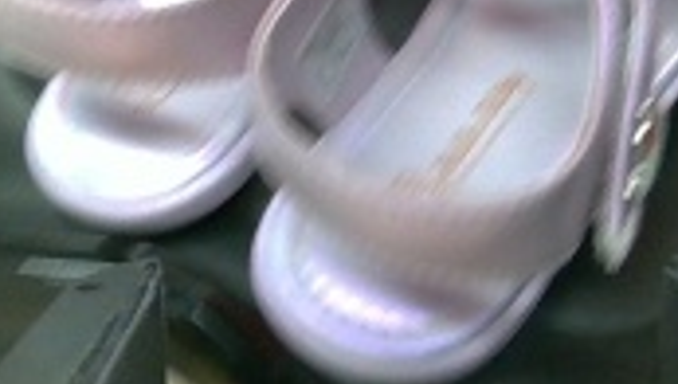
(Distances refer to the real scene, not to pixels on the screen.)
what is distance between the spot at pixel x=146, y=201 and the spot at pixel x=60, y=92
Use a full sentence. The estimated distance from the spot at pixel x=60, y=92 to the spot at pixel x=146, y=201 is 33 mm.
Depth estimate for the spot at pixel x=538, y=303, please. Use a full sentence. The distance between the lens and the spot at pixel x=538, y=303 is 153 mm.
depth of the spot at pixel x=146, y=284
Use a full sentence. The distance from the camera to the spot at pixel x=146, y=284 comes out to 95 mm.
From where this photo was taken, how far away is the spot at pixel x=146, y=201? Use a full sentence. The camera sees the spot at pixel x=146, y=201 at a depth of 166 mm.
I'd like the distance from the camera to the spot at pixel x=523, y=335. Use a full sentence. The distance from the camera to the spot at pixel x=523, y=335 comes out to 151 mm.
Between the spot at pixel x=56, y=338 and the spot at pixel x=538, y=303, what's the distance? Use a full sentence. Measured in 3D, the distance from the spot at pixel x=56, y=338 to the spot at pixel x=538, y=303 is 97 mm.
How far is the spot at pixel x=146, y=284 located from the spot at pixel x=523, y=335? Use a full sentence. The distance separating the spot at pixel x=146, y=284 and the spot at pixel x=523, y=335 is roughly 79 mm.
